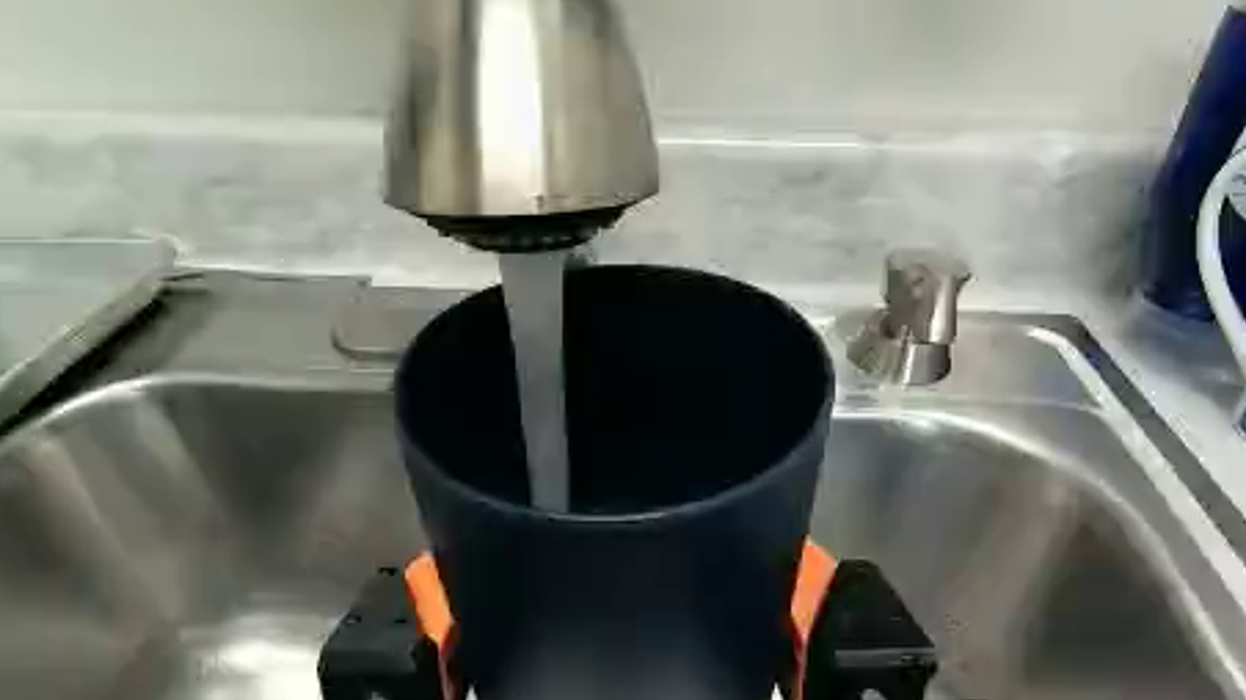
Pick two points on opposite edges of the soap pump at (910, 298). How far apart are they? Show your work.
Physical span ≈ 6.9 cm
Edges: (893, 384), (921, 249)
Apparent span = √((921 − 893)² + (384 − 249)²) = 138 px
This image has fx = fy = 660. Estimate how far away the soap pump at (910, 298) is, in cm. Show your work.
Distance from the camera = focal length × physical span / apparent span = 660 × 6.9 / 138 = 33.0 cm
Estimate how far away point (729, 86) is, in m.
0.39
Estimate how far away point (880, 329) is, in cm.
35.3
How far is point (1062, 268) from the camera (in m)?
0.40
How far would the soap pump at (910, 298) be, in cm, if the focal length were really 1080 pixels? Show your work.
Distance from the camera = focal length × physical span / apparent span = 1080 × 6.9 / 138 = 54.0 cm
